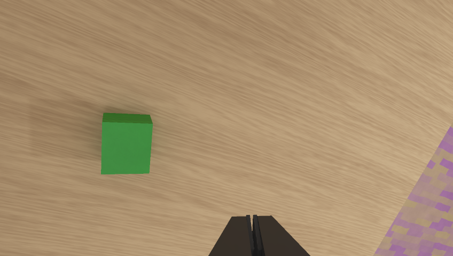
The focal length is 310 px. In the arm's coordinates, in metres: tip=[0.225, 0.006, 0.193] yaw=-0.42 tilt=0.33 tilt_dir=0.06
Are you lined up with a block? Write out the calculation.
Block: pixel (126, 143)
Spot straight below the gripper: (179, 115)
Gap right in the image ≈ -0.040 m
Gap up in the image ≈ -0.009 m
Image right, in the arm's axes = (cos(yaw), sin(yaw)) = (cos(-0.42), sin(-0.42)) = (0.913, -0.408)
Image up, in the arm's axes = (-sin(yaw), cos(yaw)) = (0.408, 0.913)
Move = gap right × image right + gap up × image up = -0.040 × (0.913, -0.408) + (-0.009) × (0.408, 0.913) = (-0.040, 0.008) m
New position = tip + move = (0.225, 0.006) + (-0.040, 0.008) = (0.185, 0.014) m
Distance to move = √((-0.040)² + 0.008²) = 0.041 m
Lined up (within 0.02 m)? 0.041 ≥ 0.02, so no
